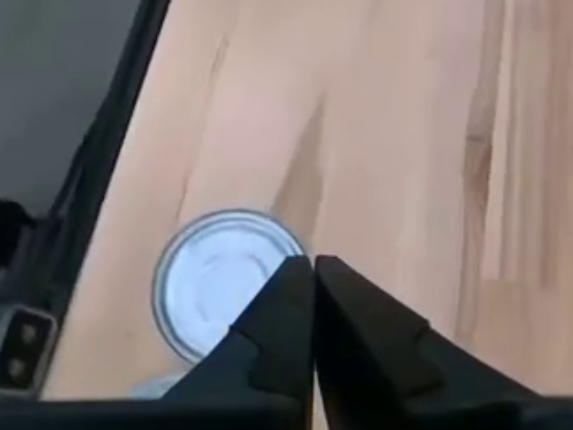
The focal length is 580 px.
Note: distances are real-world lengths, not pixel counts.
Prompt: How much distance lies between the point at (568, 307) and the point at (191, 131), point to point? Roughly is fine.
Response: About 24 cm apart.

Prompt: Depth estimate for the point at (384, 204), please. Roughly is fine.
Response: Roughly 34 cm.

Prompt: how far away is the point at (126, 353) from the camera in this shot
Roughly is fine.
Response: Maybe 33 cm.

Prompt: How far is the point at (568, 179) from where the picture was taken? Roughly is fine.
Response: Around 33 cm.

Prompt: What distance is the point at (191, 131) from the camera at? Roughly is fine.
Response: Somewhere near 37 cm.

